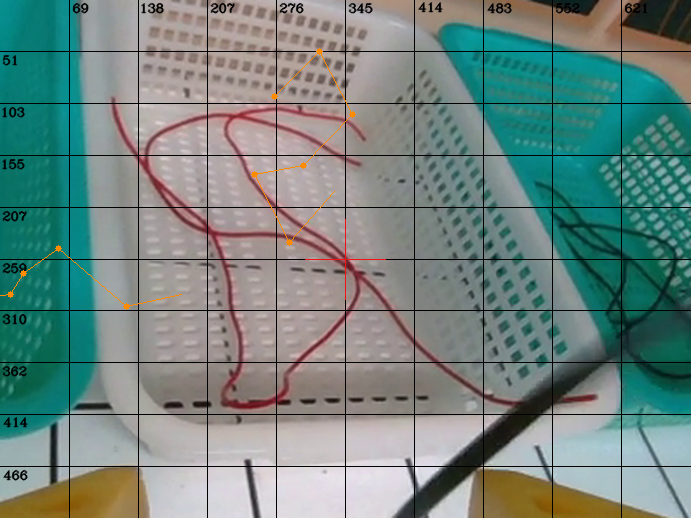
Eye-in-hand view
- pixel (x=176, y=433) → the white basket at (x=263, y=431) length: 3.4 cm.
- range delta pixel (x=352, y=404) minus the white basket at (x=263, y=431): 14.7 cm.
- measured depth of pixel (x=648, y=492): 47.4 cm.
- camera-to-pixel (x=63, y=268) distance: 27.3 cm.
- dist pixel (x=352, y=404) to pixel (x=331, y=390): 1.5 cm.
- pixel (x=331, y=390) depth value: 41.4 cm.
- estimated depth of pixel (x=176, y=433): 25.1 cm.
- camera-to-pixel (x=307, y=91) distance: 55.1 cm.
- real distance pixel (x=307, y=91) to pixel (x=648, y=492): 38.1 cm.
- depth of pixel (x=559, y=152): 69.8 cm.
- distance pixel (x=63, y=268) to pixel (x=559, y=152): 54.7 cm.
